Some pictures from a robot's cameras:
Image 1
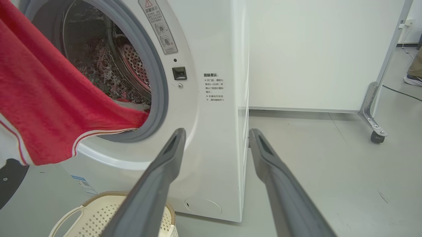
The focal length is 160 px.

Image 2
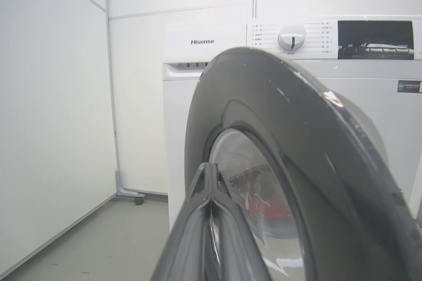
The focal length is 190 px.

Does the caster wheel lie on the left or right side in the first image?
right
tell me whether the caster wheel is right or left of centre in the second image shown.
left
